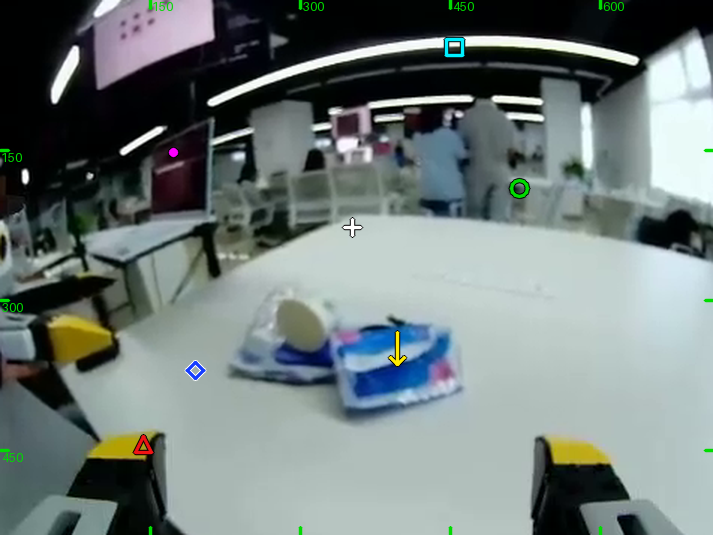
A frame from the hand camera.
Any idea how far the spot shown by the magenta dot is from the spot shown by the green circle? approximately 295.8 centimeters
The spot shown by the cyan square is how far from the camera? approximately 395.5 centimeters
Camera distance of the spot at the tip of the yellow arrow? approximately 30.9 centimeters
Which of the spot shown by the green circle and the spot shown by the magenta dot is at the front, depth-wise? the spot shown by the magenta dot
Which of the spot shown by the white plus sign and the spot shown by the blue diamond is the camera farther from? the spot shown by the white plus sign
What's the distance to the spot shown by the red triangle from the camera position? approximately 7.4 centimeters
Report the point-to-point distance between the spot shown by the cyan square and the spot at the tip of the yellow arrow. approximately 534.3 centimeters
